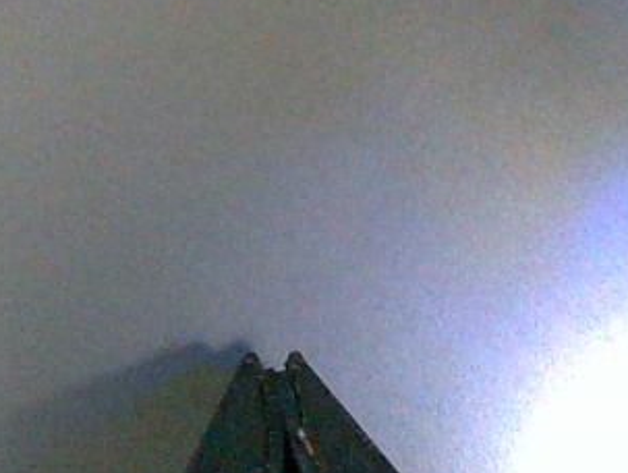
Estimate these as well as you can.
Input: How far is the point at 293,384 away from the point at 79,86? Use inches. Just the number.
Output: 2
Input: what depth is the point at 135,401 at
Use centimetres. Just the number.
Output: 10
